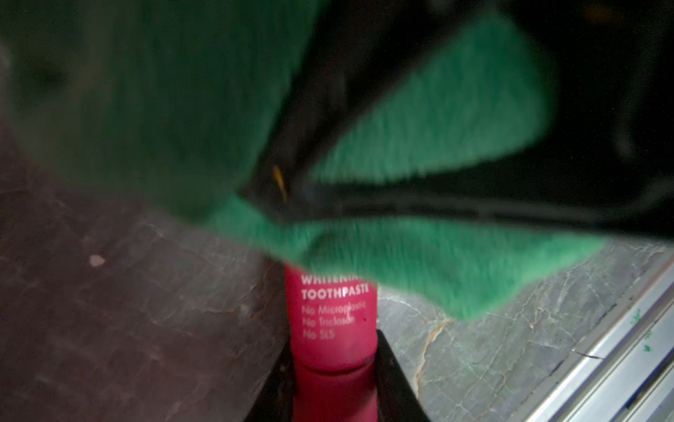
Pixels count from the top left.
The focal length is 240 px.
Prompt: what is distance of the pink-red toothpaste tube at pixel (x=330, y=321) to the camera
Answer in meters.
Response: around 0.069 m

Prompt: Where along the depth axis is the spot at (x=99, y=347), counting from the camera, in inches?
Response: around 3.4 in

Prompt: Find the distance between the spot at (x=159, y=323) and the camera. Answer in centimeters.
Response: around 8.9 cm

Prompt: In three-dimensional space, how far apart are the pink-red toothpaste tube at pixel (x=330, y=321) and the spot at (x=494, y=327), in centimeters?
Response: around 9.4 cm

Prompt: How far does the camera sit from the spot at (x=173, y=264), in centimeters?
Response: around 8.9 cm

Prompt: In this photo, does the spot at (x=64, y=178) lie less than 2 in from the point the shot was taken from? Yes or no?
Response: no

